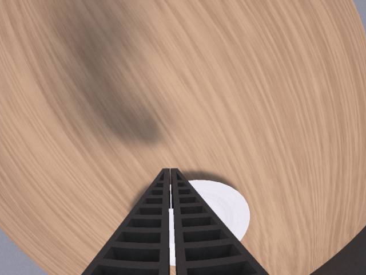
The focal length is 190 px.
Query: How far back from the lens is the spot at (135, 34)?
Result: 192 millimetres
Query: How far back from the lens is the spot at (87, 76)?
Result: 199 millimetres
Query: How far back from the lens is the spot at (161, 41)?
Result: 198 millimetres
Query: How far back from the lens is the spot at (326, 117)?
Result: 251 millimetres
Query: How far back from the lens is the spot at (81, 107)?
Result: 209 millimetres
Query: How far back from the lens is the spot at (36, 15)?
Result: 161 millimetres
